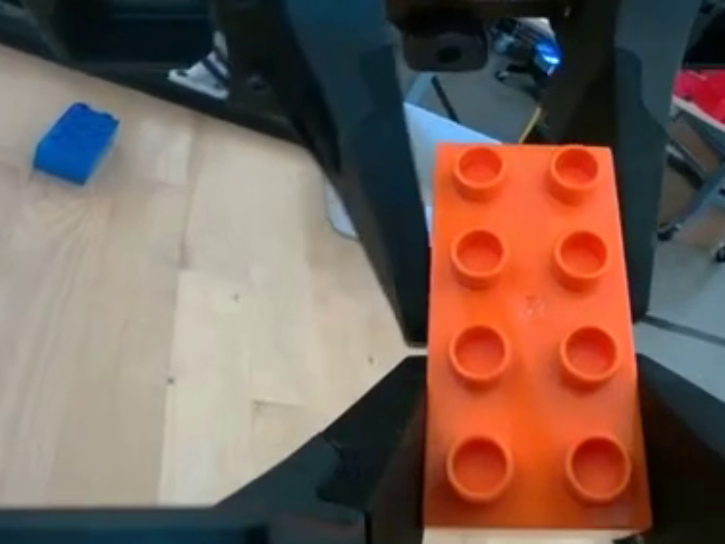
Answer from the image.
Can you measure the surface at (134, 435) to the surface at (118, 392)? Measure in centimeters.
It comes to 2.6cm.

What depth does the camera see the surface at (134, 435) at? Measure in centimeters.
That's 33.3cm.

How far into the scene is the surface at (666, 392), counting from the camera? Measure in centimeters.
8.1cm from the camera.

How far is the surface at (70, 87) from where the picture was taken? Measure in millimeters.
525mm, roughly.

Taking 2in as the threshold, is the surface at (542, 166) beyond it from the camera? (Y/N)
Y.

